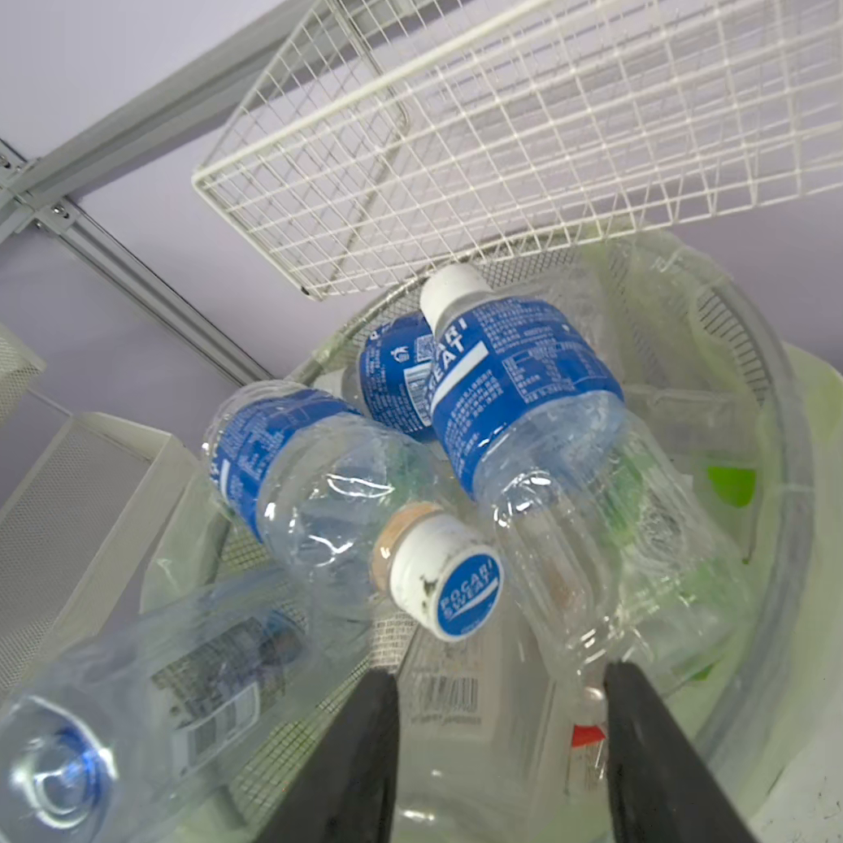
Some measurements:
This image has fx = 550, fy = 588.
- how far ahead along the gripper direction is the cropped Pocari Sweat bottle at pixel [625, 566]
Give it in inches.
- 2.0 inches ahead.
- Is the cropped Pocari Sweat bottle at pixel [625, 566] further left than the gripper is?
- nope
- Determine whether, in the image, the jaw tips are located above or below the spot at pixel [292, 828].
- In the image, the jaw tips are above the spot at pixel [292, 828].
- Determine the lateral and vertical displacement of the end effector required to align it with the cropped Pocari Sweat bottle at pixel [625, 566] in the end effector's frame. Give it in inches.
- Shift 1.5 inches right and 0.9 inches down.
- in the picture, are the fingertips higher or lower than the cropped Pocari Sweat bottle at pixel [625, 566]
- In the picture, the fingertips appear lower than the cropped Pocari Sweat bottle at pixel [625, 566].
